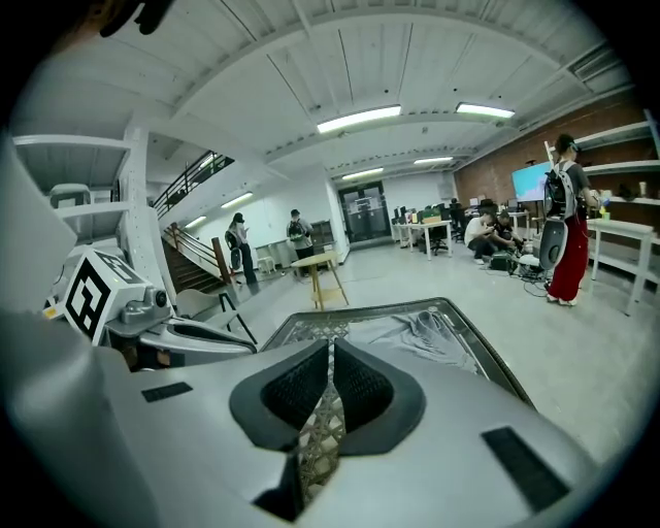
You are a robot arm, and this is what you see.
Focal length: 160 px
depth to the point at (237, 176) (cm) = 331.0
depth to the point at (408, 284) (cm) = 216.9
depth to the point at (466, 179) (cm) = 405.7
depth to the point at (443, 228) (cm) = 313.3
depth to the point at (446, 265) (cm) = 246.8
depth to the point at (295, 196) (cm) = 405.3
